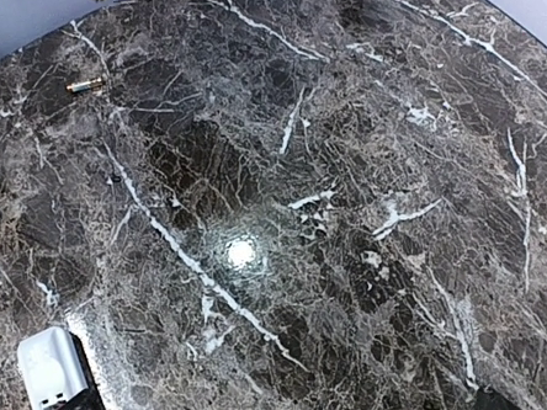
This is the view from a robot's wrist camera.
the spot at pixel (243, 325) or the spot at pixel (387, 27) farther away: the spot at pixel (387, 27)
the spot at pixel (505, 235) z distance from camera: 12.5 in
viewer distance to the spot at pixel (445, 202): 13.3 in
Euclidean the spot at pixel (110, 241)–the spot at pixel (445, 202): 11.2 in
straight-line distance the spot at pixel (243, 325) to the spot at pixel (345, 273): 3.4 in
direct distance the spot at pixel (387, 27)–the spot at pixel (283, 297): 13.4 in
